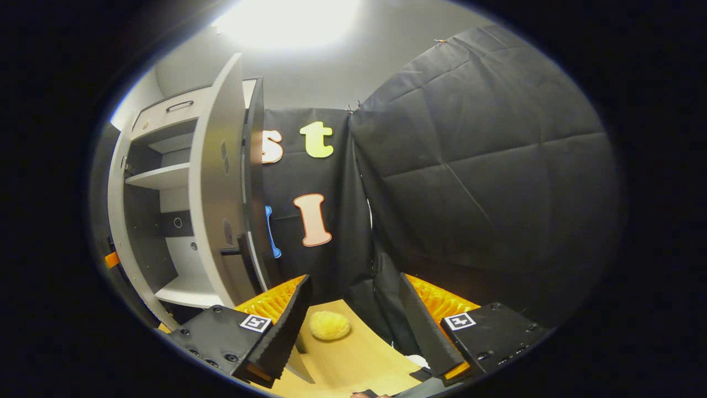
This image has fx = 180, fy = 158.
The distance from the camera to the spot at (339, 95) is 1.050 m.
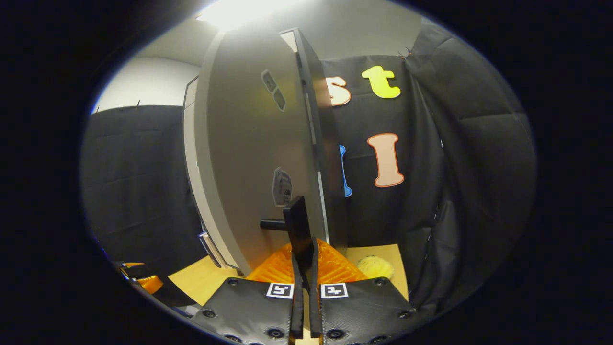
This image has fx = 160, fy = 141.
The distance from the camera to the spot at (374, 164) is 0.742 m.
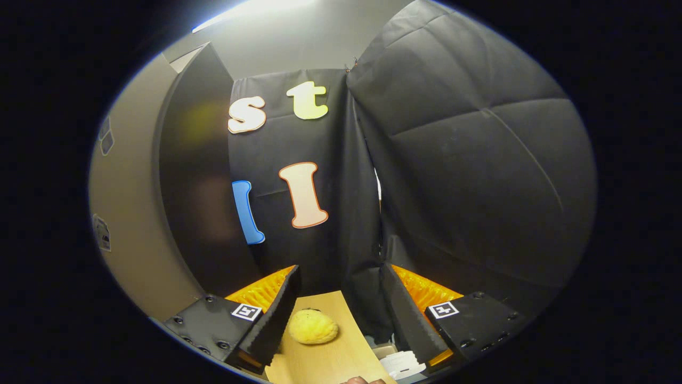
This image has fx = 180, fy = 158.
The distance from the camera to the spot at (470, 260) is 0.303 m.
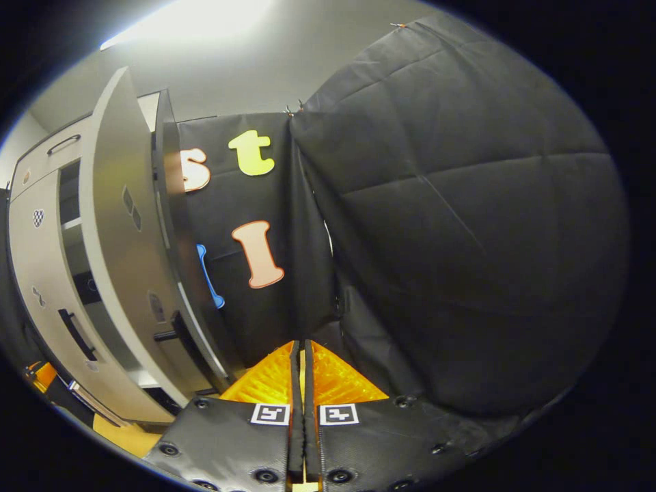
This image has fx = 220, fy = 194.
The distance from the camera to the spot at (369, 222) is 0.724 m.
